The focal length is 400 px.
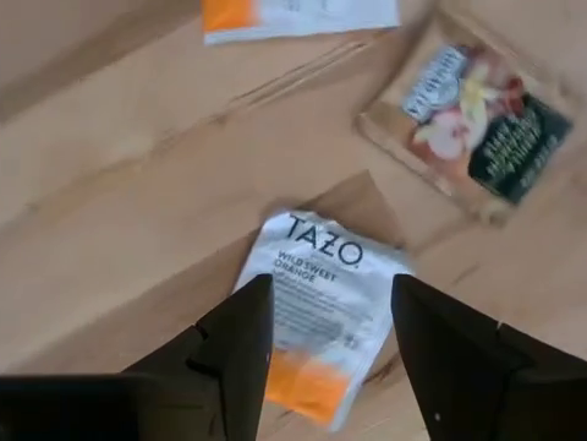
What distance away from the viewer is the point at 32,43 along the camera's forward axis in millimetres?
161

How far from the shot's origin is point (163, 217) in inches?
6.51

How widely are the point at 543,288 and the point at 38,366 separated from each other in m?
0.218

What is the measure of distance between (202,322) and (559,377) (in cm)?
5.8

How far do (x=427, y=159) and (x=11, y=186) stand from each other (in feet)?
0.562

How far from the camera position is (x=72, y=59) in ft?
0.531

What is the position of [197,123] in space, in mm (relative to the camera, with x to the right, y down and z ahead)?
(-39, -40, 165)

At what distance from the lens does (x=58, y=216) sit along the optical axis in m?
0.163

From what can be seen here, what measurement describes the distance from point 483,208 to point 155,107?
14.5 centimetres

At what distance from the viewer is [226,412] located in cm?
6.3

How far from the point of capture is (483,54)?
16.9 centimetres

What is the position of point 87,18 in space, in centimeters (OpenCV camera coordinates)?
(-8.3, -8.1, 16.1)

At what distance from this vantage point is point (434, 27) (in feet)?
0.552

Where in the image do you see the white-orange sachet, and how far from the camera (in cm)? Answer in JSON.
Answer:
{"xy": [319, 294], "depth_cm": 16.7}

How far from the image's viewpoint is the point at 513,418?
0.056m

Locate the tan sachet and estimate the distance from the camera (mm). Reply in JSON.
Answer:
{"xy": [472, 116], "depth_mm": 170}
